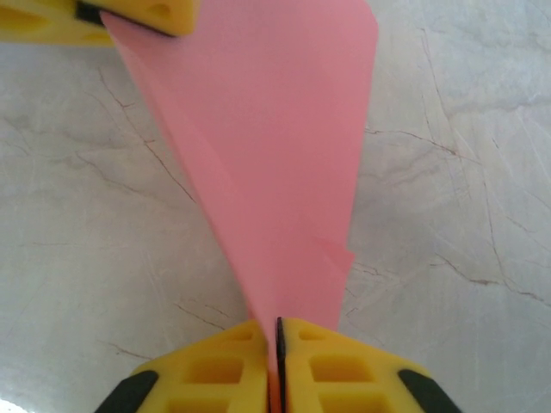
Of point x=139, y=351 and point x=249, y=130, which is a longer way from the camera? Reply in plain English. I think point x=249, y=130.
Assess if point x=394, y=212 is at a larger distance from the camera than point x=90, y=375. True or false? true
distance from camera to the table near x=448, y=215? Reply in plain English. Roughly 13.6 centimeters.
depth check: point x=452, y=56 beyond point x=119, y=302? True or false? true
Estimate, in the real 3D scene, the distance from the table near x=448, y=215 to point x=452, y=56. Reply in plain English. The distance is about 7.4 centimeters.
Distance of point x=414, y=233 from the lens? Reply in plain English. The camera is 13.1 centimeters from point x=414, y=233.
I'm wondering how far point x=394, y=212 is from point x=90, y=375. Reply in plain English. My estimate is 11.6 centimeters.
